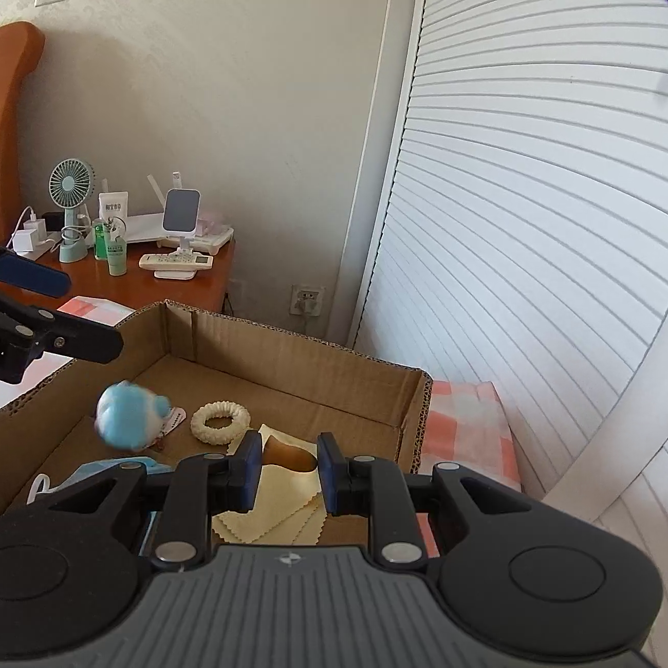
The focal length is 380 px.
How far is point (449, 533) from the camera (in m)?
0.07
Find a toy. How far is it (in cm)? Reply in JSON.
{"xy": [129, 430], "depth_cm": 23.4}
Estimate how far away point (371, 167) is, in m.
0.80
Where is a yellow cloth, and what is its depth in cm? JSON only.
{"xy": [283, 493], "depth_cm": 24.1}
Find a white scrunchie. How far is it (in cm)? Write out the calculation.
Pixel: (221, 409)
Edge pixels: (190, 423), (249, 423)
Size in pixels = 249 - 190 = 59 px
Real size ≈ 4.6 cm
Depth = focal length × real size / size in pixels = 380 × 4.6 / 59 = 29.6 cm
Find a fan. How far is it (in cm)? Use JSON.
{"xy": [72, 177], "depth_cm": 61.0}
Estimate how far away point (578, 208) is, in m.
0.26
